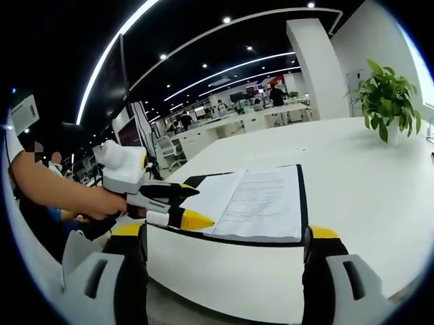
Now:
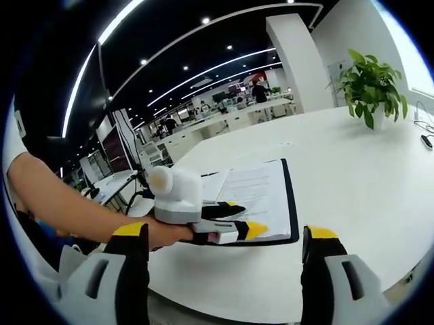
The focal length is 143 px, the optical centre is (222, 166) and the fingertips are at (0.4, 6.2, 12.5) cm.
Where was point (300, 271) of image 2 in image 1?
[301, 271]
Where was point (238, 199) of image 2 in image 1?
[252, 200]
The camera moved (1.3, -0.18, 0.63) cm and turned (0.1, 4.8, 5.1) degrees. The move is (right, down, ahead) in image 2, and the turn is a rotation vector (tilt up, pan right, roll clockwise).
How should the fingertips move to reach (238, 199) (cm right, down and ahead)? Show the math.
Same point in image 1: (252, 200)
Lens distortion: small
With the camera's turn undone = (252, 200) rotated by (-0.1, -4.8, -5.1) degrees = (243, 198)
Parallax in x = 243 - 238 = 5 px, too small to triangulate
Depth ≈ 35.0 cm
Right of the camera ≈ 3.9 cm
Down from the camera ≈ 8.3 cm
From the fingertips = (right, down, depth) - fingertips = (3.9, 8.3, 35.0) - (0.4, 6.2, 12.5) = (3.5, 2.1, 22.5) cm
Between the fingers? no
